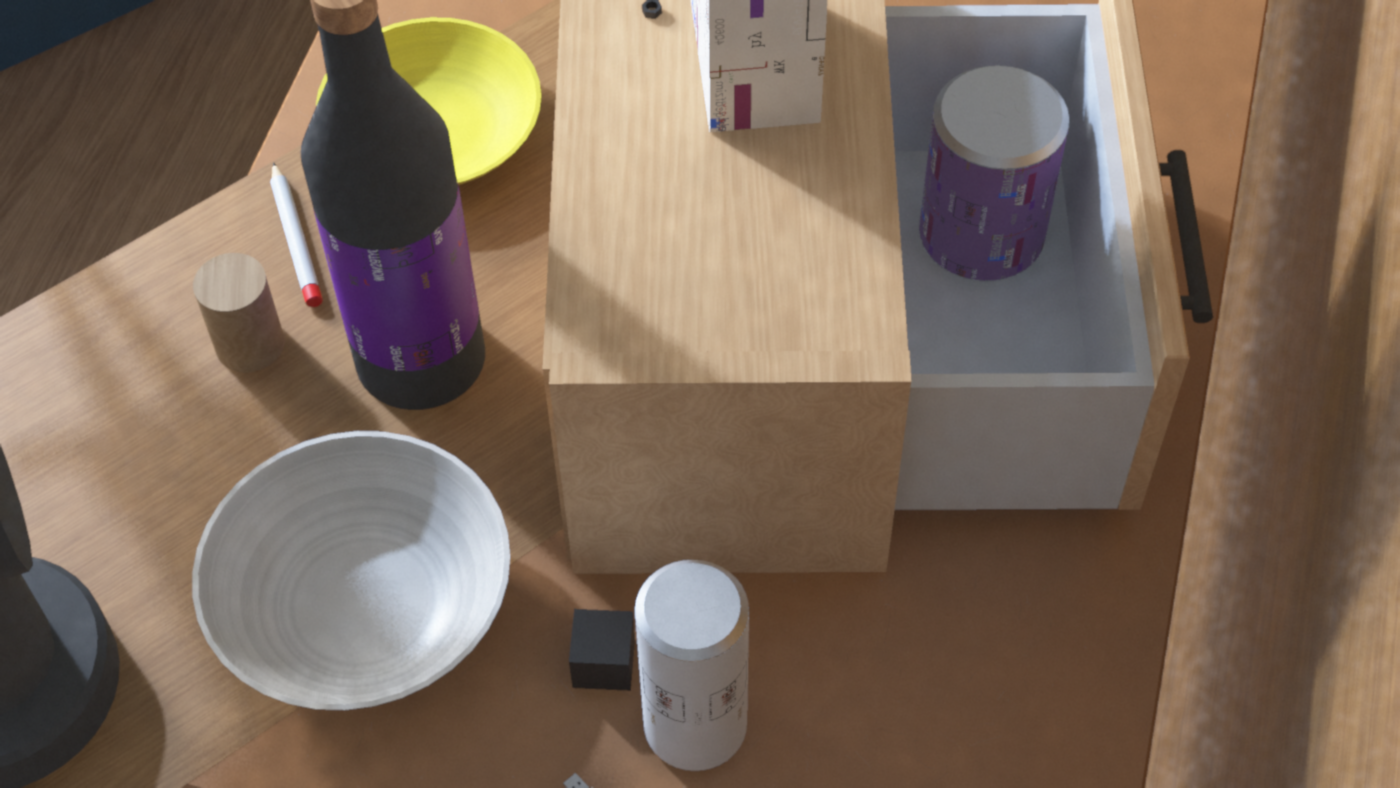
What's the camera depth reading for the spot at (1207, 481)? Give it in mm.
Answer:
1808
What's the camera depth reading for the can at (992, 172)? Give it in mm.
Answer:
1130
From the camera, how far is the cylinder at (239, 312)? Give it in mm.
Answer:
1164
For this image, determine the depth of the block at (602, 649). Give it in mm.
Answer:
1077
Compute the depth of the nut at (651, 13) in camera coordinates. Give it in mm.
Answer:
1107
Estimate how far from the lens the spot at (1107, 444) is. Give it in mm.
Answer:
1080
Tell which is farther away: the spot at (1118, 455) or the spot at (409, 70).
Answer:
spot at (409, 70)
